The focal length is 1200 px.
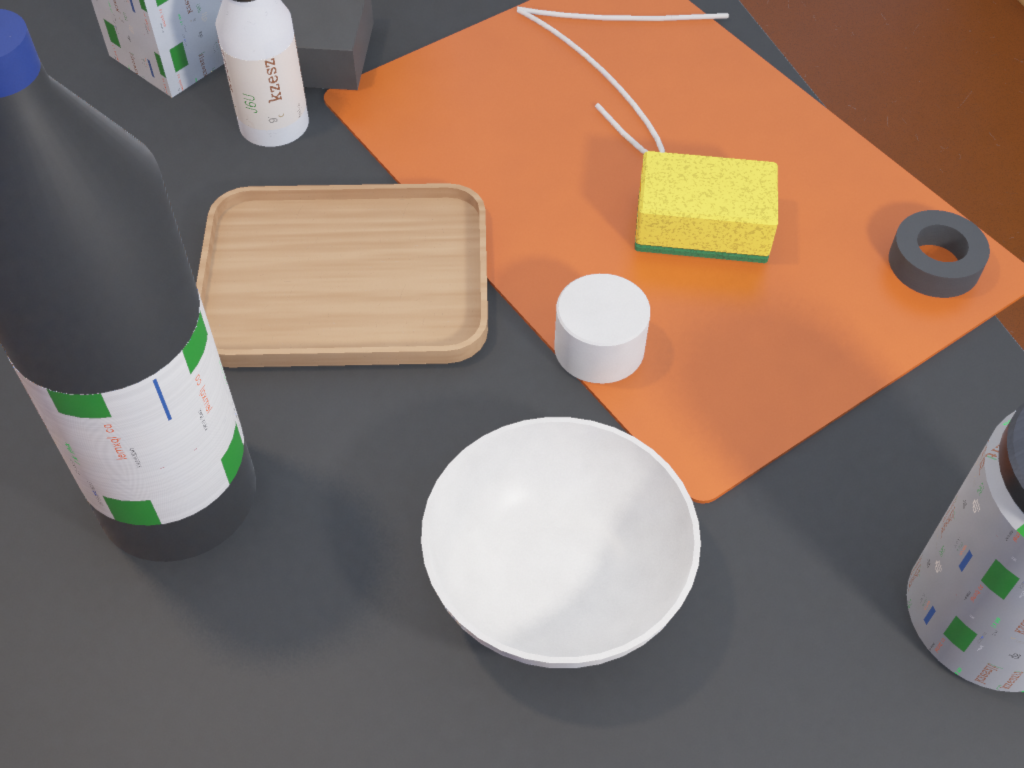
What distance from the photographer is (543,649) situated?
0.607 metres

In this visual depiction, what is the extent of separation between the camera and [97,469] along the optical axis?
1.889 ft

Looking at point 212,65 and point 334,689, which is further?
point 212,65

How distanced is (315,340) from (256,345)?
35mm

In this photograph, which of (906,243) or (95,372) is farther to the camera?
(906,243)

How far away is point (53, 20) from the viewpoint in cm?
91.9

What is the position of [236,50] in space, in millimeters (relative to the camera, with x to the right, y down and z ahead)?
(-177, -214, 774)

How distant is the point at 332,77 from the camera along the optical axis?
0.861 meters

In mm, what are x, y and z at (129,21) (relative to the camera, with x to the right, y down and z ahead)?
(-265, -251, 835)

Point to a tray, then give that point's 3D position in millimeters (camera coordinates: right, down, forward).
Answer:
(345, 275), at (-105, -69, 762)

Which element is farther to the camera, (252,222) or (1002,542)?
(252,222)

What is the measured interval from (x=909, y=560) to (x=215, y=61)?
1.938 ft

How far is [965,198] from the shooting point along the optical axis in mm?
2016

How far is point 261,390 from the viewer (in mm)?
716

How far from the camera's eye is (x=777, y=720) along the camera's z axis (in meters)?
0.599

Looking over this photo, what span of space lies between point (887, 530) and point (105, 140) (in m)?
0.449

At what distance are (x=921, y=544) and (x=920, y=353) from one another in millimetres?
132

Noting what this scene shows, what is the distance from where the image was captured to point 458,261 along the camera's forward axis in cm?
76.9
